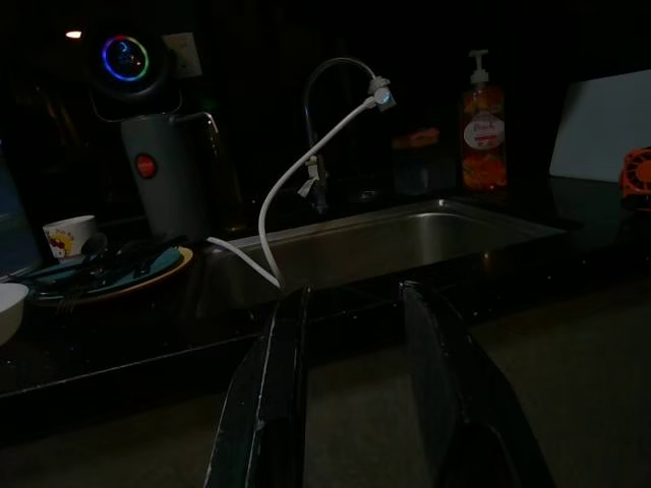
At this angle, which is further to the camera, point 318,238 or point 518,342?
point 318,238

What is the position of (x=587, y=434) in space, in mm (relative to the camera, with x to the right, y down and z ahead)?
(356, 266, 552)

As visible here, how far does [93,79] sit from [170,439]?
588 mm

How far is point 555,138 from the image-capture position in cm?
93.4

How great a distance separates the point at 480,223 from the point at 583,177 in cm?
24.5

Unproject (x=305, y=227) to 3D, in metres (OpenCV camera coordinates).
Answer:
(-0.039, -0.024, 0.847)

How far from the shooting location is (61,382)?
0.348 m

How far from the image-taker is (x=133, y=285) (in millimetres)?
507

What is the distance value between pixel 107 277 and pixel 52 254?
0.358 meters

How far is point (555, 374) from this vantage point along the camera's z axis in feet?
1.680

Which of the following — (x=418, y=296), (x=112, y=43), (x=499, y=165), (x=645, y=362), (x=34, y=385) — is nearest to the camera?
(x=418, y=296)

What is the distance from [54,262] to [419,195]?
2.472ft

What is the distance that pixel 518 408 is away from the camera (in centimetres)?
6.9

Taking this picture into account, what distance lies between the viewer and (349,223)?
2.828 ft

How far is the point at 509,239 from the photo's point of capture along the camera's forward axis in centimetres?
68.3

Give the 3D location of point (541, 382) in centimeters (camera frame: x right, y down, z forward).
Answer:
(27.1, 18.0, 51.0)

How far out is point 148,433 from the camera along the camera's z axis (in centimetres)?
40.2

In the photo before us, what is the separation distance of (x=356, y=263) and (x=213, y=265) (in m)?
0.296

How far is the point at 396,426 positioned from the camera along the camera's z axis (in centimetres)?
47.1

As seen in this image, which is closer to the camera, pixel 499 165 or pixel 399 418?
pixel 399 418

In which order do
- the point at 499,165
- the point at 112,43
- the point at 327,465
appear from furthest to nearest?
the point at 499,165, the point at 112,43, the point at 327,465

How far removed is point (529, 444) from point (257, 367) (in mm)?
46

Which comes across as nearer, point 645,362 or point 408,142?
point 645,362
